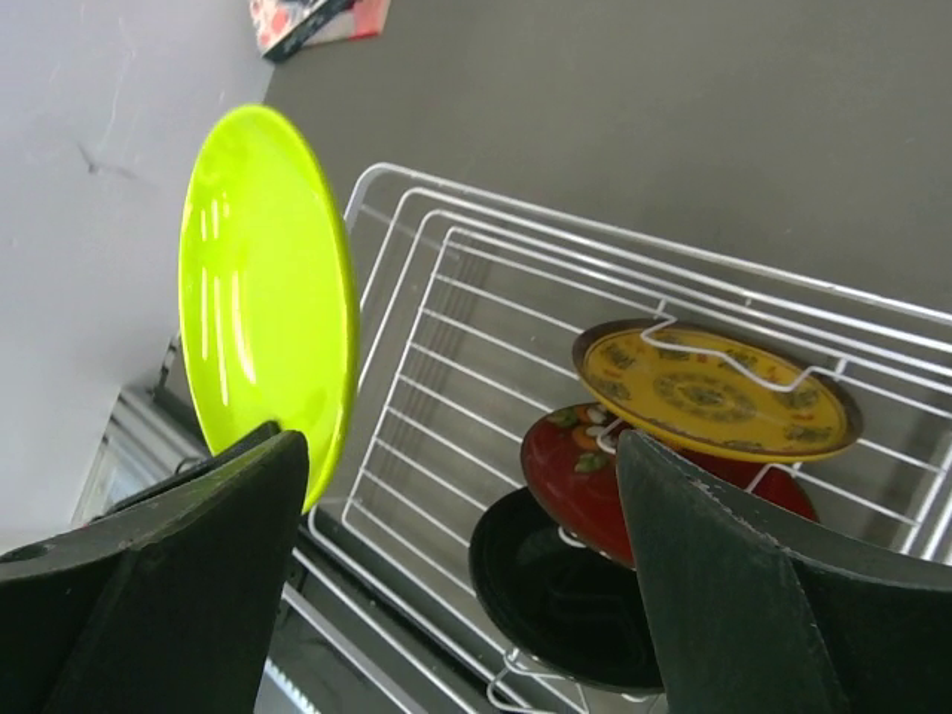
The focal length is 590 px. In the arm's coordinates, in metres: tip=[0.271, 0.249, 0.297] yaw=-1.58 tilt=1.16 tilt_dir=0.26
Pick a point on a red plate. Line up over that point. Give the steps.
Red plate: pixel (570, 475)
Spot straight below the gripper: (684, 468)
Offset right in the picture ~ -0.039 m
Offset up in the picture ~ -0.005 m
Picture right, in the arm's axes = (cos(yaw), sin(yaw)) = (cos(-1.58), sin(-1.58)) = (-0.009, -1.000)
Picture up, in the arm's axes = (-sin(yaw), cos(yaw)) = (1.000, -0.009)
Move = offset right * picture right + offset up * picture up = -0.039 * (-0.009, -1.000) + (-0.005) * (1.000, -0.009) = (-0.005, 0.039) m
Target = tip + move = (0.271, 0.249) + (-0.005, 0.039) = (0.266, 0.288) m
Distance to move = sqrt((-0.005)**2 + 0.039**2) = 0.039 m
Lined up already (within 0.02 m)? 0.039 >= 0.02, so no
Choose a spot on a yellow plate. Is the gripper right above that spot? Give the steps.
Yellow plate: pixel (265, 278)
Spot straight below the gripper: (684, 468)
Offset right in the picture ~ -0.106 m
Offset up in the picture ~ 0.069 m
Picture right, in the arm's axes = (cos(yaw), sin(yaw)) = (cos(-1.58), sin(-1.58)) = (-0.009, -1.000)
Picture up, in the arm's axes = (-sin(yaw), cos(yaw)) = (1.000, -0.009)
Move = offset right * picture right + offset up * picture up = -0.106 * (-0.009, -1.000) + 0.069 * (1.000, -0.009) = (0.070, 0.105) m
Target = tip + move = (0.271, 0.249) + (0.070, 0.105) = (0.341, 0.354) m
Distance to move = sqrt(0.070**2 + 0.105**2) = 0.126 m
Lined up (within 0.02 m)? 0.126 >= 0.02, so no
